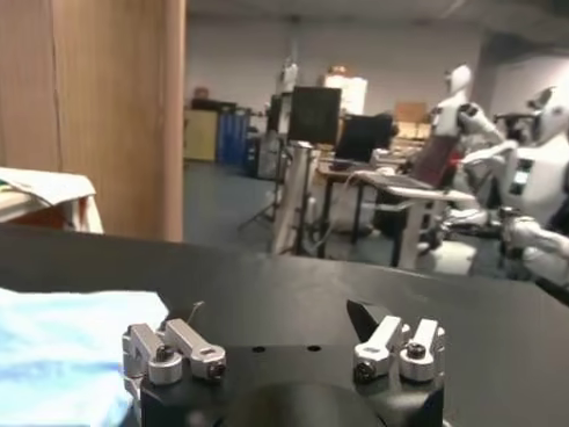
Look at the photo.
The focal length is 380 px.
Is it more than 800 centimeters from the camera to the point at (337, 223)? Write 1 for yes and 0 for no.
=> 0
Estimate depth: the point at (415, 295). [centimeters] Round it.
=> Maybe 61 centimeters.
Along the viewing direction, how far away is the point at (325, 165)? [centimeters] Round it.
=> Roughly 262 centimeters from the viewpoint.
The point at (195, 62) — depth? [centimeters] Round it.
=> I'd estimate 694 centimeters.
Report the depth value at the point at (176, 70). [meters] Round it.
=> The depth is 1.49 meters.
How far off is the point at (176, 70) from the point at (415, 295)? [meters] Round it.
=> Roughly 1.29 meters in a straight line.
